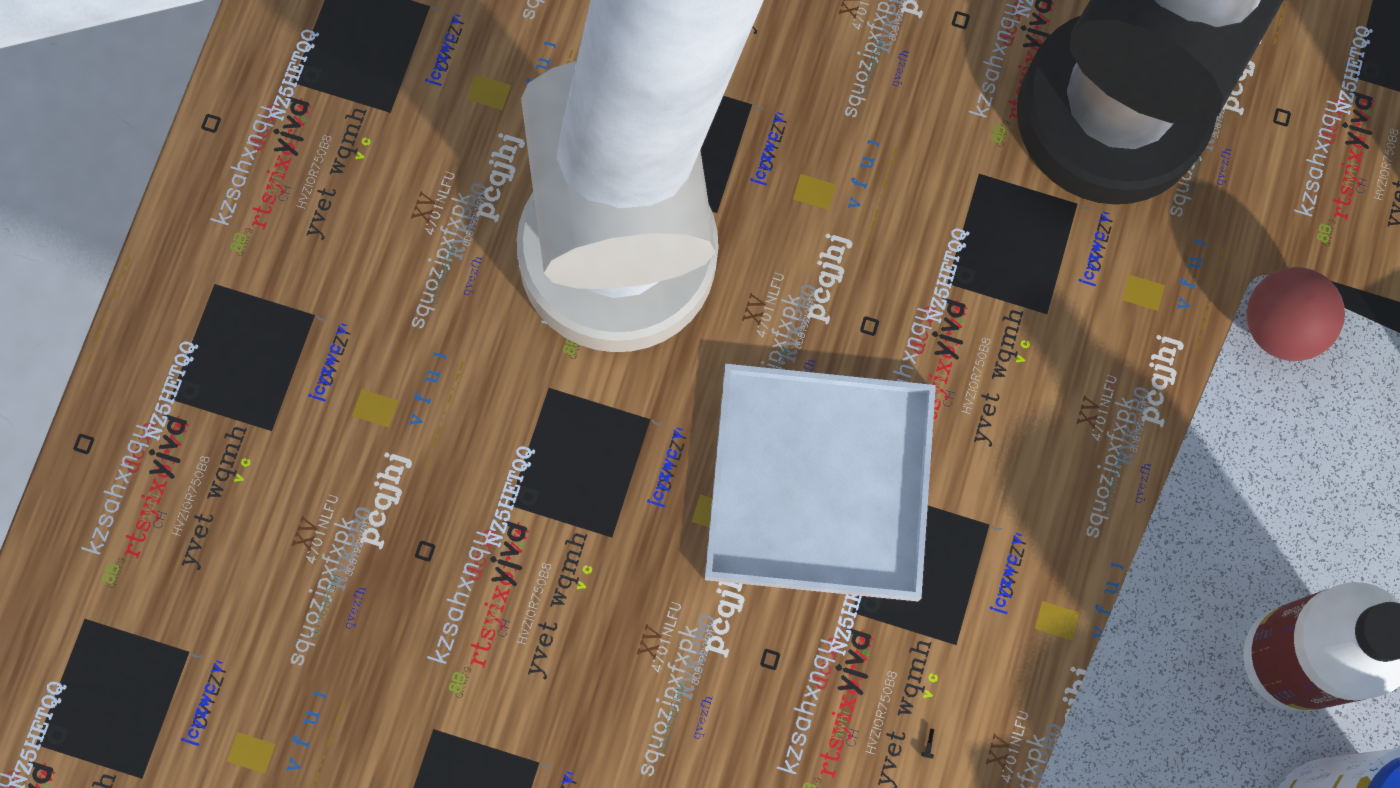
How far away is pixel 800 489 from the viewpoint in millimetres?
1143

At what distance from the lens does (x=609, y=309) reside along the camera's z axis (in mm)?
1131

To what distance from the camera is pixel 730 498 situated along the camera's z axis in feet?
3.740

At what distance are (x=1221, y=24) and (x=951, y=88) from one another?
9.45 inches

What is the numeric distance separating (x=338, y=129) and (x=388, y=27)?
7.4 cm

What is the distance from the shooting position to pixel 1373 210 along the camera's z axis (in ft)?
3.948

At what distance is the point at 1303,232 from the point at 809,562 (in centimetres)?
37.8

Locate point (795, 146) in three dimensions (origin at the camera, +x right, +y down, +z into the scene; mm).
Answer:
(60, -155, 1197)

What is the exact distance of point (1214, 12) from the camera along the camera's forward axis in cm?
98.5

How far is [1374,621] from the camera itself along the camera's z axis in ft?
3.259

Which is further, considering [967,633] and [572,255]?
[967,633]

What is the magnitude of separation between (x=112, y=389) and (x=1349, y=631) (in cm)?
71.8

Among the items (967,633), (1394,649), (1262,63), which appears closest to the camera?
(1394,649)

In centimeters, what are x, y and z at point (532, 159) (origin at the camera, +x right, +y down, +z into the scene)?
(-8.9, -12.5, 102.1)

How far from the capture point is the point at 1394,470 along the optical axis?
116.4 cm

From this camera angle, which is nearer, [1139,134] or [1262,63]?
[1139,134]

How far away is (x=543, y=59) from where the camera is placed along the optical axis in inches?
47.39

